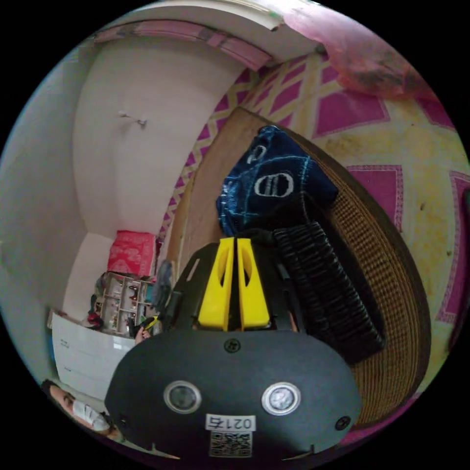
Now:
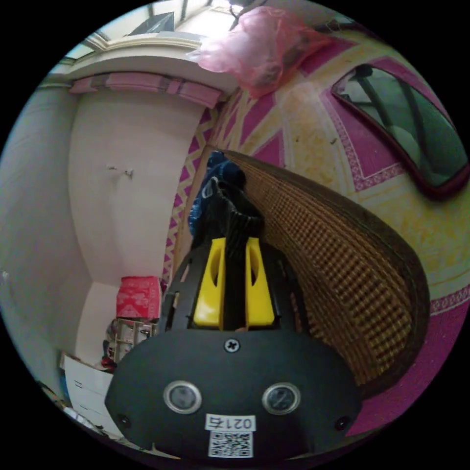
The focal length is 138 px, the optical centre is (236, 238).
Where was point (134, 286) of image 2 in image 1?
[129, 241]
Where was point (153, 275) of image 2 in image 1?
[150, 232]
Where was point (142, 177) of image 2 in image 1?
[155, 129]
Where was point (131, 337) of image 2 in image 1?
[119, 292]
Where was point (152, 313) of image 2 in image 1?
[144, 270]
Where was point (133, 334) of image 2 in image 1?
[121, 289]
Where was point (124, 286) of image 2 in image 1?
[118, 239]
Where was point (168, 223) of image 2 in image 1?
[175, 181]
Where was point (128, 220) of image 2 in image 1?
[132, 173]
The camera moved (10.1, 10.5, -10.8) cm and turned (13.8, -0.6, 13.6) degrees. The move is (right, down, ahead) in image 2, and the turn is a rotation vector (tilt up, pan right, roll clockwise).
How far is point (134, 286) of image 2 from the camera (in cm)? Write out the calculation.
Same point in image 1: (129, 241)
Lens distortion: too large to triangulate
Depth ≈ 228.0 cm
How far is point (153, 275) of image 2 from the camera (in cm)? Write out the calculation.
Same point in image 1: (150, 232)
Lens distortion: too large to triangulate
Depth ≈ 251.5 cm
